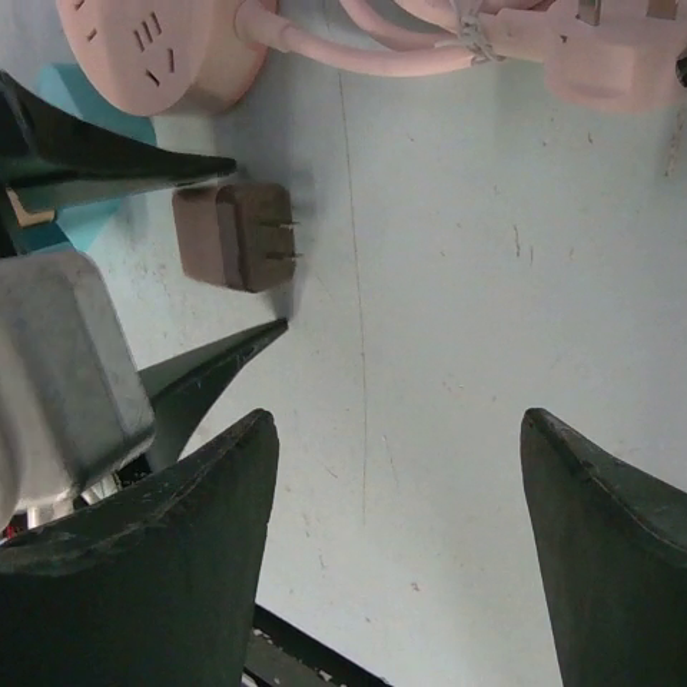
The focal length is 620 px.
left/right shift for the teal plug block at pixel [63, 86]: left: 14 cm
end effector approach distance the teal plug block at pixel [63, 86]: 17 cm
